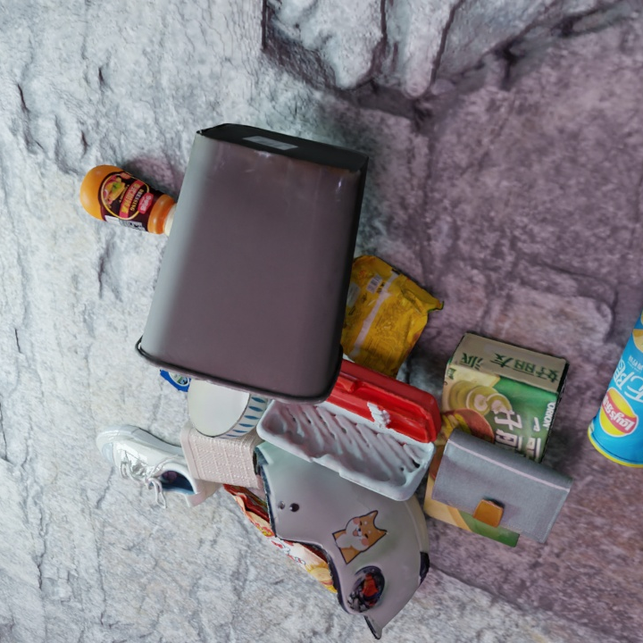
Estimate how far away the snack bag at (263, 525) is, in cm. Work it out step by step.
Endpoints: (224, 486), (333, 583)
Physical span ≈ 20.4 cm
Span in the image = √((333 − 224)² + (583 − 486)²) = 146 px
Focal length ≈ 820 px
Depth = focal length × physical span / span in the image = 820 × 20.4 / 146 = 114.6 cm
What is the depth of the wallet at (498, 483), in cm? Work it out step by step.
Endpoints: (439, 461), (559, 511)
Physical span ≈ 13.8 cm
Span in the image = √((559 − 439)² + (511 − 461)²) = 130 px
Depth = focal length × physical span / span in the image = 820 × 13.8 / 130 = 87.0 cm
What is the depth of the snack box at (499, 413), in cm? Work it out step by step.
Endpoints: (514, 345), (459, 528)
Physical span ≈ 21.0 cm
Span in the image = √((514 − 459)² + (528 − 345)²) = 191 px
Depth = focal length × physical span / span in the image = 820 × 21.0 / 191 = 90.2 cm
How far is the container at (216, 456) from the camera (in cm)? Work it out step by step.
Endpoints: (181, 430), (261, 441)
Physical span ≈ 11.0 cm
Span in the image = √((261 − 181)² + (441 − 430)²) = 81 px
Depth = focal length × physical span / span in the image = 820 × 11.0 / 81 = 111.4 cm
